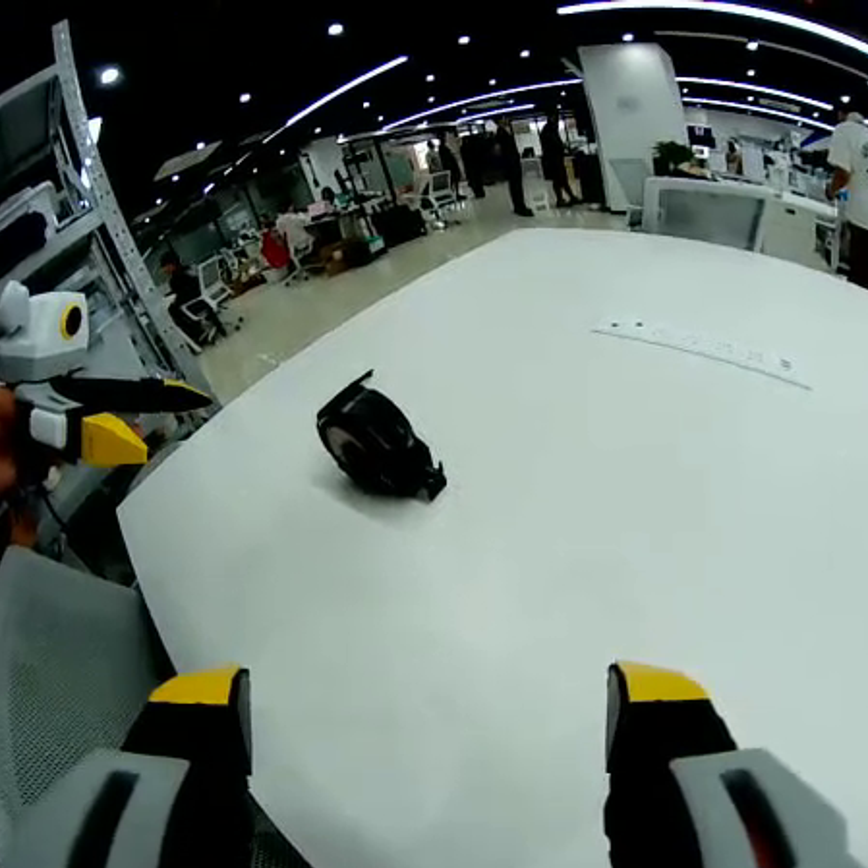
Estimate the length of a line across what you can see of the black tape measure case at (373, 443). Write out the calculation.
True span ≈ 10.4 cm
Endpoints: (338, 395), (413, 496)
Span in pixels = √((413 − 338)² + (496 − 395)²) = 126 px
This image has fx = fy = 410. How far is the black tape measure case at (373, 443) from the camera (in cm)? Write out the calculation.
Depth = focal length × true span ÷ span in pixels = 410 × 10.4 ÷ 126 = 33.8 cm
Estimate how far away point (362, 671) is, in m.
0.243
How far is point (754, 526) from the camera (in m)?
0.230
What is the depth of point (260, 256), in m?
4.761
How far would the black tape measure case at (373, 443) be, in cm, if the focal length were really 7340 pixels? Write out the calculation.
Depth = focal length × true span ÷ span in pixels = 7340 × 10.4 ÷ 126 = 605.8 cm
